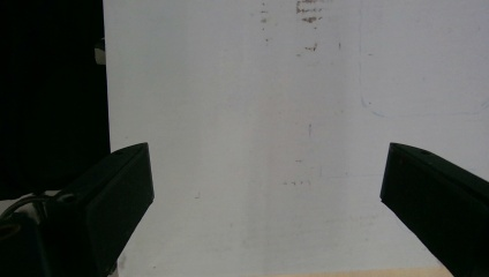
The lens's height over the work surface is 11.8 inches.
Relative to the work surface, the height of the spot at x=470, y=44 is 0.0 inches.
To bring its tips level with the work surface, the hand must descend 7.4 inches.
